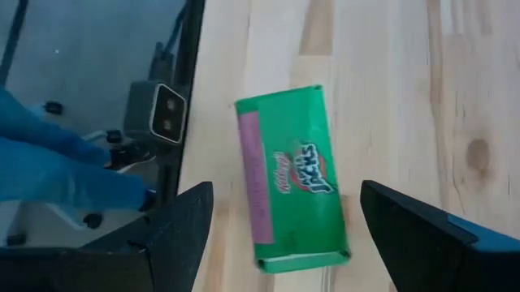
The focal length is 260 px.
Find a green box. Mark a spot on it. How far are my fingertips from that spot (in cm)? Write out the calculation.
Where the fingertips would meet: pixel (290, 191), depth ≈ 10.9 cm
Green box: pixel (293, 195), depth ≈ 10.2 cm
Ahead = object depth - fingertip depth = 10.2 - 10.9 = -0.7 cm
Right of the fingertips ≈ 0.0 cm
Down from the fingertips ≈ 0.0 cm
Straight-line distance = √(ahead² + right² + down²) = √((-0.7)² + 0.0² + 0.0²) = 0.7 cm
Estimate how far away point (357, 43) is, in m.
0.244
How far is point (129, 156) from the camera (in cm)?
114.7
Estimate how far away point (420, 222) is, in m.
0.070
